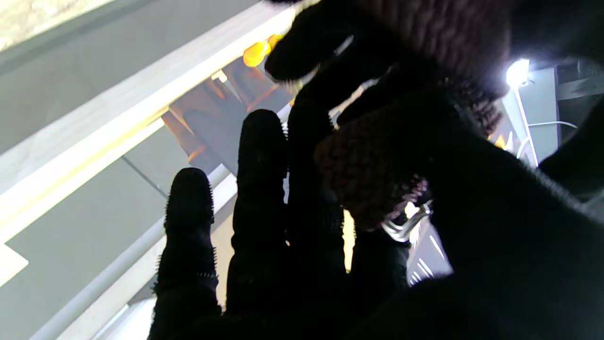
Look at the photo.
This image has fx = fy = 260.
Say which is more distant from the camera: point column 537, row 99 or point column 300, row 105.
Point column 537, row 99.
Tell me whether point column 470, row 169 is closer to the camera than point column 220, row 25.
yes
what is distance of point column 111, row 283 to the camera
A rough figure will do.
The depth is 293 mm.
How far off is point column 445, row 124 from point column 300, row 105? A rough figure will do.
That's roughly 55 mm.
